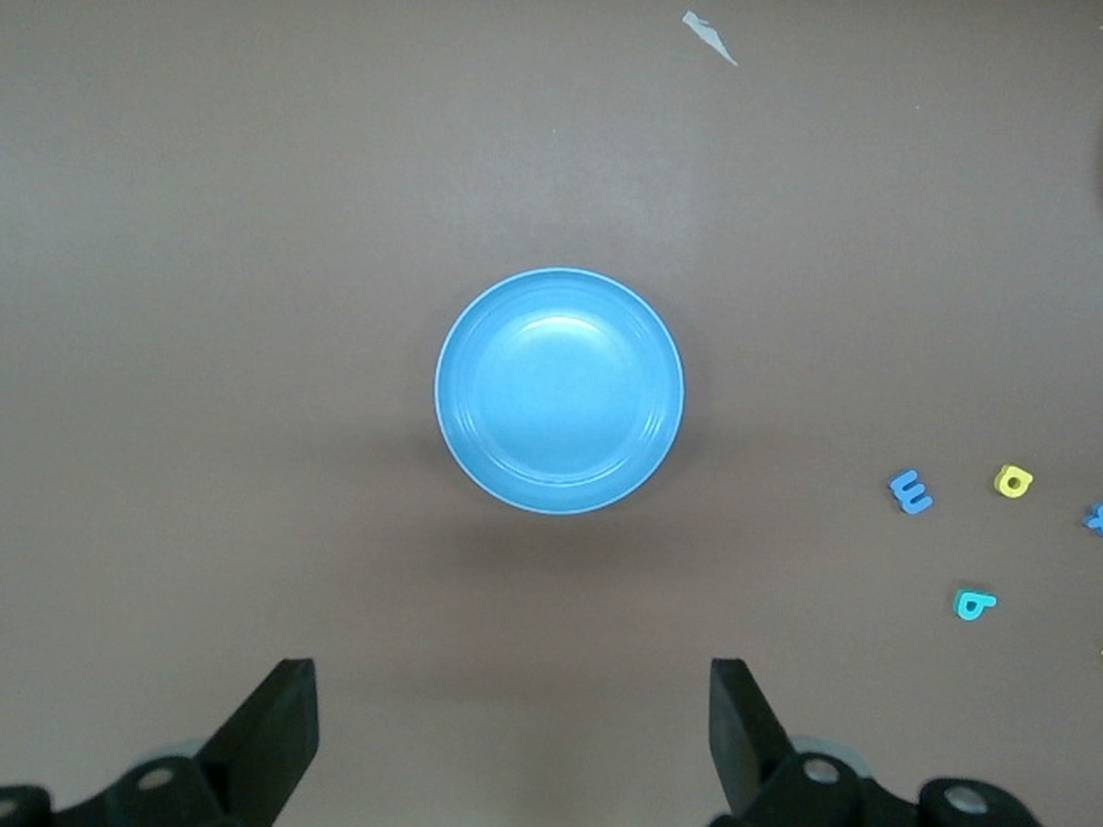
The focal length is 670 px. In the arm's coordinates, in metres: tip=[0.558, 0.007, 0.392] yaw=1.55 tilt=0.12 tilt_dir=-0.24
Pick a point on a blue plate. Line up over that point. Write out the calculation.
Blue plate: pixel (560, 390)
Going straight down, the gripper lands at: (556, 398)
Error right in the image ≈ 0.004 m
Error up in the image ≈ 0.007 m
Image right, in the arm's axes = (cos(yaw), sin(yaw)) = (cos(1.55), sin(1.55)) = (0.021, 1.000)
Image up, in the arm's axes = (-sin(yaw), cos(yaw)) = (-1.000, 0.021)
Move = error right * image right + error up * image up = 0.004 * (0.021, 1.000) + 0.007 * (-1.000, 0.021) = (-0.007, 0.004) m
Target = tip + move = (0.558, 0.007) + (-0.007, 0.004) = (0.551, 0.011) m
Length of the move = sqrt((-0.007)^2 + 0.004^2) = 0.008 m
Already lined up (within 0.02 m)? 0.008 < 0.02, so yes
